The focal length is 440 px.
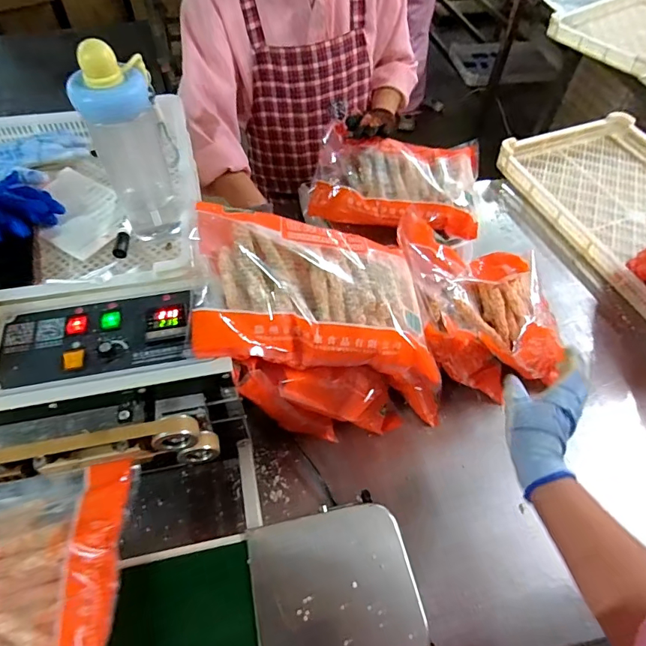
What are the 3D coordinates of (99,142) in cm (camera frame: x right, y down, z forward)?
(-25.3, -20.4, 49.6)

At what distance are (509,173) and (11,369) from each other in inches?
41.99

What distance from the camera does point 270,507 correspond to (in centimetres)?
63.2

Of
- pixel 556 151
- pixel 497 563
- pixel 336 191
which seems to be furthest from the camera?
pixel 556 151

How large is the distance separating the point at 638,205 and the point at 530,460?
0.82m

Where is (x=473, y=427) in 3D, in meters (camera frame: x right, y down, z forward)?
(0.237, 0.166, 0.702)

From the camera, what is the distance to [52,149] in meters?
0.69

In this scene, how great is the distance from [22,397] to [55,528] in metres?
0.14

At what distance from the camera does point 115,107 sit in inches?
18.81

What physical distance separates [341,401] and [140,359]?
0.27 meters

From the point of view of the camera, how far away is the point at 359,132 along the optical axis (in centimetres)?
84.0

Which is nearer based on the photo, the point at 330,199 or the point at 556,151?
the point at 330,199

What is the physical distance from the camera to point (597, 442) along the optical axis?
0.72 metres

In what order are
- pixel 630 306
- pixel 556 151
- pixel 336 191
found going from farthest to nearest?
pixel 556 151 > pixel 630 306 > pixel 336 191

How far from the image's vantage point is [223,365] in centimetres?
47.3

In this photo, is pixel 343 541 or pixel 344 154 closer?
pixel 343 541

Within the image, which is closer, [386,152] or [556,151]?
[386,152]

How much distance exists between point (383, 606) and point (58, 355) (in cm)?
42.7

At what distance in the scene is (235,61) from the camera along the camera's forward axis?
84.2 cm

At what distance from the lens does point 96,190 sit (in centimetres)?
66.5

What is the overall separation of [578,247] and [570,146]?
14.36 inches

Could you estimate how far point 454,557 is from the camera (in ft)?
2.00

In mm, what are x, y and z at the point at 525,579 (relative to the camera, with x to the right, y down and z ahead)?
(265, 337, 580)
